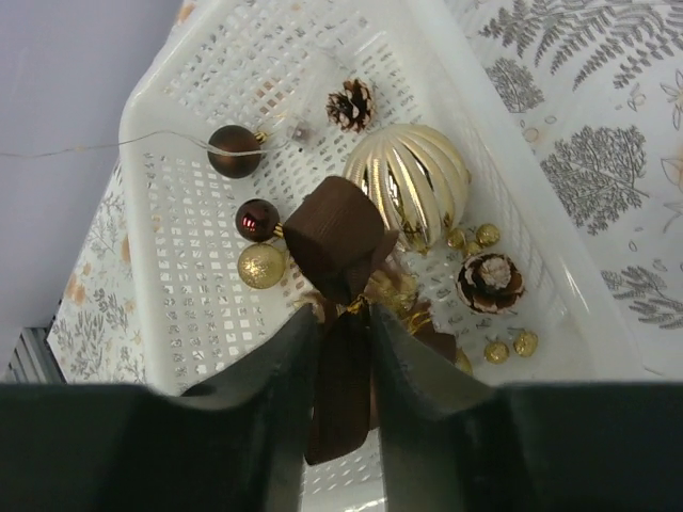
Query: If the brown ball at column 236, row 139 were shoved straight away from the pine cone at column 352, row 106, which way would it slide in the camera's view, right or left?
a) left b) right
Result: a)
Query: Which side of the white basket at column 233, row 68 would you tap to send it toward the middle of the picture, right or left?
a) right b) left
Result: b)
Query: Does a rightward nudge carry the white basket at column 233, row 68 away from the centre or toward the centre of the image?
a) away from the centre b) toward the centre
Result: b)
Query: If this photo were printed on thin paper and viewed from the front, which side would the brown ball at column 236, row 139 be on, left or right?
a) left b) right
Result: a)
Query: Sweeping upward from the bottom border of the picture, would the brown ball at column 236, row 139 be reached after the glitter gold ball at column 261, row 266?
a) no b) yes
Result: b)
